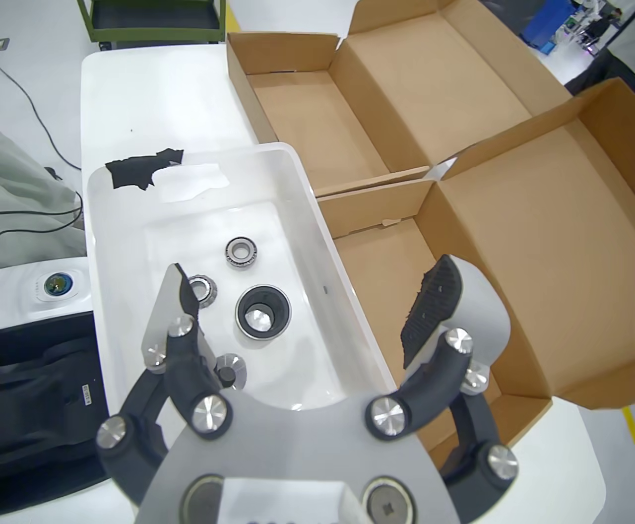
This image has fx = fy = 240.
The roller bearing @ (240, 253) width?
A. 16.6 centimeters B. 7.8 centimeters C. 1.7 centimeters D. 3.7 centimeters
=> D. 3.7 centimeters
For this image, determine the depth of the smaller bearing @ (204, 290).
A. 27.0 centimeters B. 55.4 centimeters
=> A. 27.0 centimeters
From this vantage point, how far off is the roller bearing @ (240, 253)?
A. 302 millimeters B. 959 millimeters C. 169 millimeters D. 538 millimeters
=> A. 302 millimeters
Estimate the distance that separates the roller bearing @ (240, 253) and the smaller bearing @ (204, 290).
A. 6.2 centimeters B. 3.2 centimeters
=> A. 6.2 centimeters
